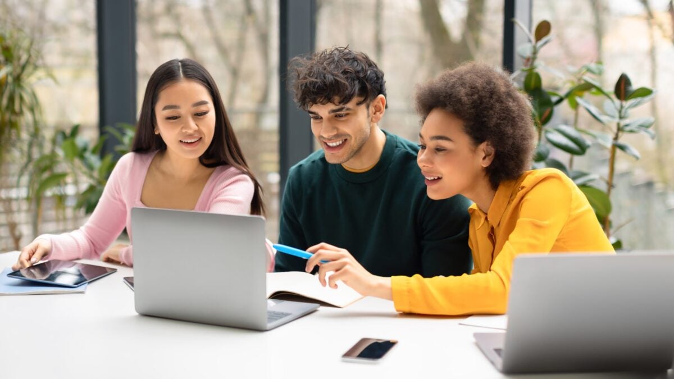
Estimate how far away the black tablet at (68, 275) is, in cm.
175.1
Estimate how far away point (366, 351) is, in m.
1.203
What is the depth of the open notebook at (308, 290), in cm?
162.0
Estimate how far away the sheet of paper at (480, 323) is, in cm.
138.5
